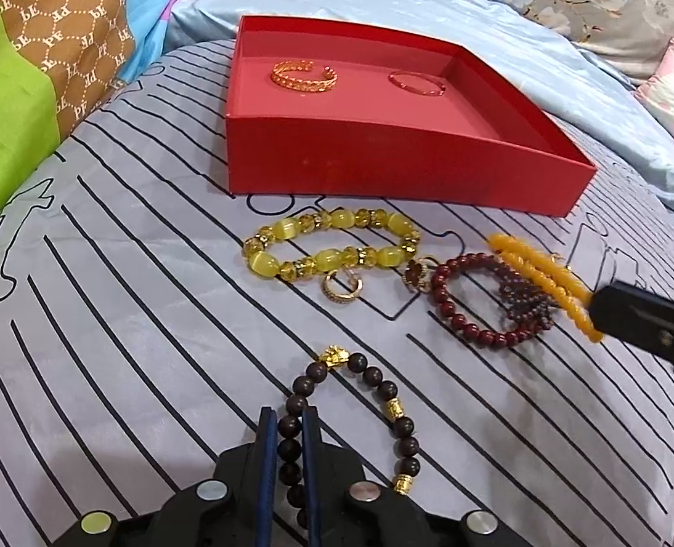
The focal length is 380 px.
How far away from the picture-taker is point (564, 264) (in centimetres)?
22.1

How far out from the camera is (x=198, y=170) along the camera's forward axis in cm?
20.7

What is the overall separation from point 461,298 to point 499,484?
0.300ft

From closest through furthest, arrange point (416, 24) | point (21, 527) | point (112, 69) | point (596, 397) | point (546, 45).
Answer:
point (21, 527) → point (596, 397) → point (112, 69) → point (416, 24) → point (546, 45)

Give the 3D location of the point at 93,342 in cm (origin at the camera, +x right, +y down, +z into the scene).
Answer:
(-10.0, 2.7, 13.2)

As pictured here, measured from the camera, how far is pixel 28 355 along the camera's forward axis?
0.394 ft

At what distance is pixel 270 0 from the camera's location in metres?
0.40

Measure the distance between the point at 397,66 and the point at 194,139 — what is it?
258 millimetres

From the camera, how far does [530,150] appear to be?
195mm

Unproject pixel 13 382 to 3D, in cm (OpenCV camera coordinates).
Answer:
(-13.4, 4.2, 11.1)

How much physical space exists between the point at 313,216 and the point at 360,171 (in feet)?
0.12

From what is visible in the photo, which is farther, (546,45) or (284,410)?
(546,45)

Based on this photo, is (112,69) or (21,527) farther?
(112,69)

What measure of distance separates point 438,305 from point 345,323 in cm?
4.9

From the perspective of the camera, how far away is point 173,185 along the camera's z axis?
0.20 meters

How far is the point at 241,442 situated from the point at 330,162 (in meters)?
0.14

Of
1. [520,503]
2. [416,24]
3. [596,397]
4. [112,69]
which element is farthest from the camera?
[416,24]

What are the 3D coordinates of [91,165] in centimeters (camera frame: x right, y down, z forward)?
(-15.2, -7.4, 19.8)

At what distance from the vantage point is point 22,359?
0.12 meters

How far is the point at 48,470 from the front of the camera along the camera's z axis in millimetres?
96

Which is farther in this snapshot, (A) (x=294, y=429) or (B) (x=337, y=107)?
(B) (x=337, y=107)

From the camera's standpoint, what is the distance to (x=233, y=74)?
0.20 meters

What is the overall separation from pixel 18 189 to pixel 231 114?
6.13 inches
